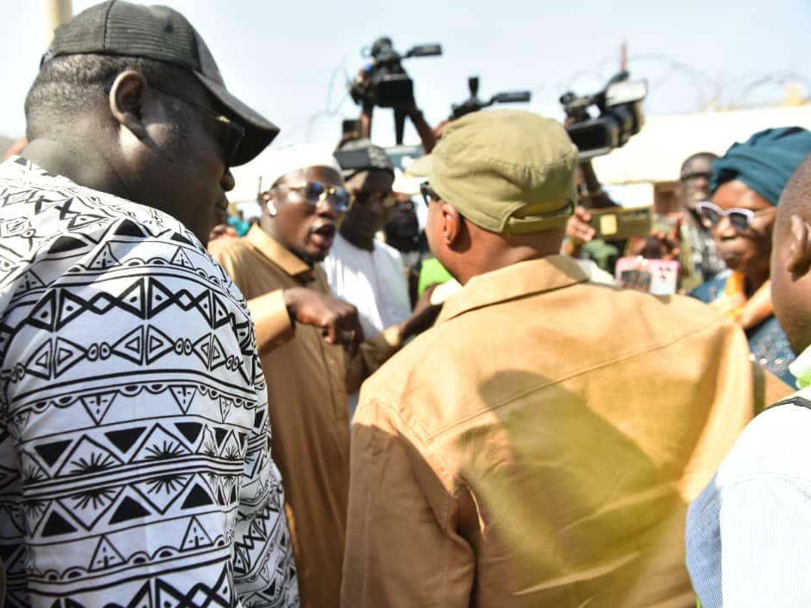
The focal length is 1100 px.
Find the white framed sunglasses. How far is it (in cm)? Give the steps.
Location: (321, 194)
Endpoints: (275, 184), (350, 201)
Size in the image = sqrt((350 - 275)**2 + (201 - 184)**2) = 77 px
Actual size ~ 17.8 cm
Depth = focal length * actual size / size in the image = 1100 * 17.8 / 77 = 254.3 cm
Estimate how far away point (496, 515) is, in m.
1.52
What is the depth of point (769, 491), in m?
1.24
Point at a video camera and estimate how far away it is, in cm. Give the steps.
Location: (387, 75)
Endpoints: (358, 104), (437, 44)
Size in the image = sqrt((437 - 358)**2 + (104 - 44)**2) = 99 px
Actual size ~ 32.1 cm
Depth = focal length * actual size / size in the image = 1100 * 32.1 / 99 = 356.7 cm
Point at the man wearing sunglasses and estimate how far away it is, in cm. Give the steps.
Location: (372, 256)
Endpoints: (352, 415), (356, 140)
Size in the image = sqrt((356 - 352)**2 + (415 - 140)**2) = 275 px
Actual size ~ 75.5 cm
Depth = focal length * actual size / size in the image = 1100 * 75.5 / 275 = 302.0 cm
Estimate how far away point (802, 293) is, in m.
1.45
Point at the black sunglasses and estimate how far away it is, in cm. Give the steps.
Location: (219, 127)
Endpoints: (152, 86), (238, 147)
Size in the image = sqrt((238 - 152)**2 + (147 - 86)**2) = 105 px
Actual size ~ 13.6 cm
Depth = focal length * actual size / size in the image = 1100 * 13.6 / 105 = 142.5 cm
